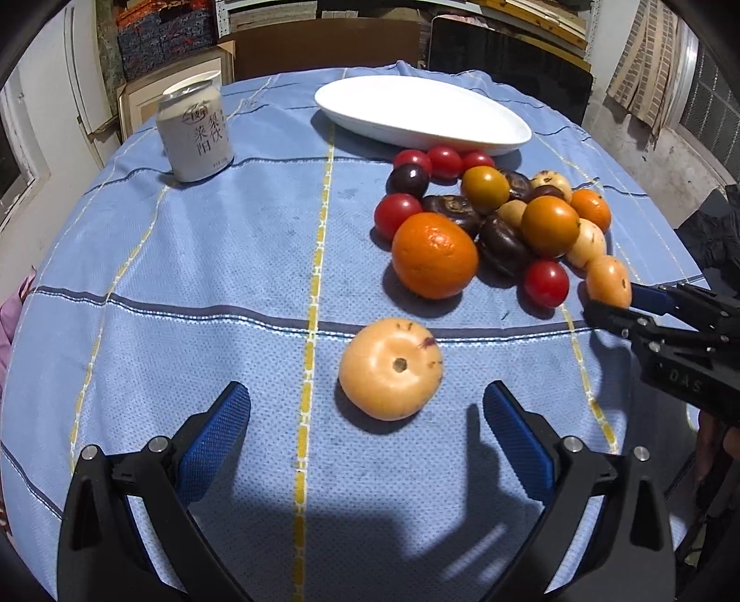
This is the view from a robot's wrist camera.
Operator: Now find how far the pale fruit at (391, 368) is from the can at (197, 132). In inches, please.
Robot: Roughly 9.3 in
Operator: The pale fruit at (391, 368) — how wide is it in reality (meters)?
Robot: Roughly 0.037 m
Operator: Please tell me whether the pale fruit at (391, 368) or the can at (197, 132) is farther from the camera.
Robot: The can
